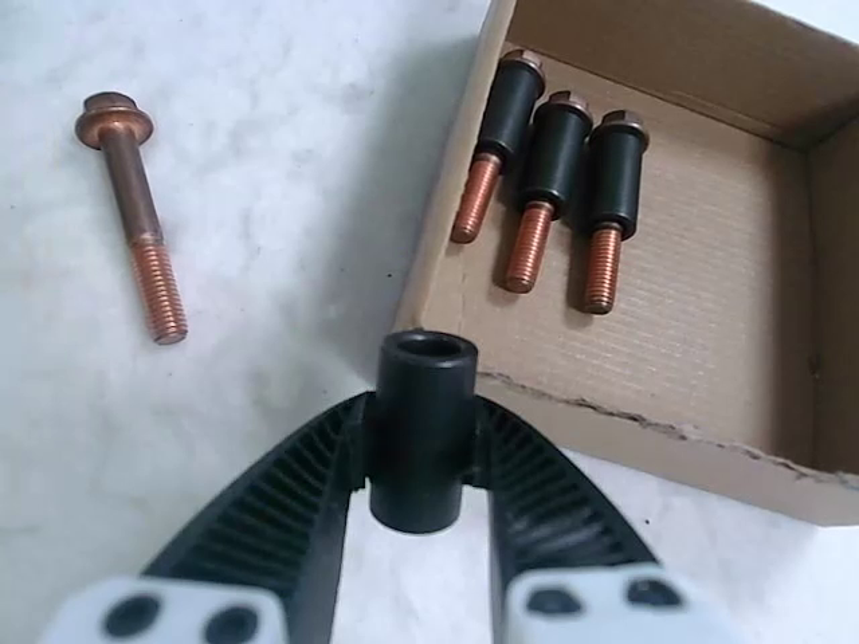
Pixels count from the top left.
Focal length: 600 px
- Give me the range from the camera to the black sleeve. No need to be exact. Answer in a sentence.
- The depth of the black sleeve is 5 inches.
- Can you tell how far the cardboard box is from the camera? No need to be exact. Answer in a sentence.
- The picture puts the cardboard box at a depth of 8 inches.
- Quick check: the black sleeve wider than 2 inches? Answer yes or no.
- no
